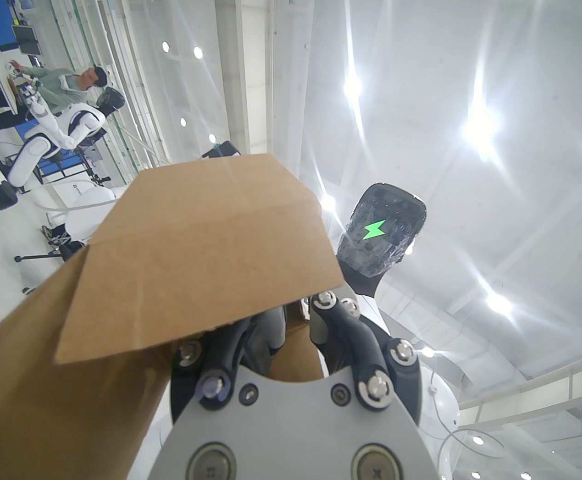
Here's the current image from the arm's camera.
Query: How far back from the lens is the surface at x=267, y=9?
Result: Somewhere near 3850 millimeters.
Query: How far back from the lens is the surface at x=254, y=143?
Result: Somewhere near 5564 millimeters.
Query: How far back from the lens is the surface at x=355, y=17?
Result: Somewhere near 3265 millimeters.
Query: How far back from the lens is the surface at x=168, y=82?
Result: Somewhere near 5381 millimeters.
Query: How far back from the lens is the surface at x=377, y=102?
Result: Somewhere near 3794 millimeters.
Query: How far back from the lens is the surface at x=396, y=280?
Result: Somewhere near 5232 millimeters.
